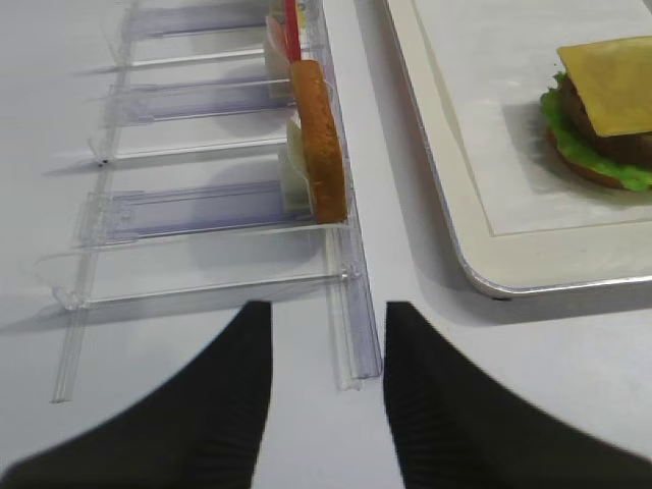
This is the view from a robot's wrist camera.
### Can you see whether pixel (x=259, y=74) or pixel (x=634, y=252) is farther from the camera?
Pixel (x=259, y=74)

### Is it pixel (x=389, y=84) or pixel (x=292, y=65) that's farther from the camera?
Pixel (x=389, y=84)

### What's the range from the camera to pixel (x=316, y=437)? In centimeters, please. A rough figure will do.
Approx. 26 cm

### Give me the depth of pixel (x=335, y=111). In centimeters, please. A rough figure will do.
Approx. 39 cm

### Camera distance of pixel (x=465, y=75)? In centimeters, please. A rough figure will do.
Approx. 41 cm

### Q: distance between pixel (x=634, y=252) and pixel (x=389, y=84)? In centimeters, please. A rough figure will do.
Approx. 21 cm

### Using depth, how far is pixel (x=335, y=111) from pixel (x=259, y=74)? In centimeters, please. A rough figure will do.
Approx. 8 cm

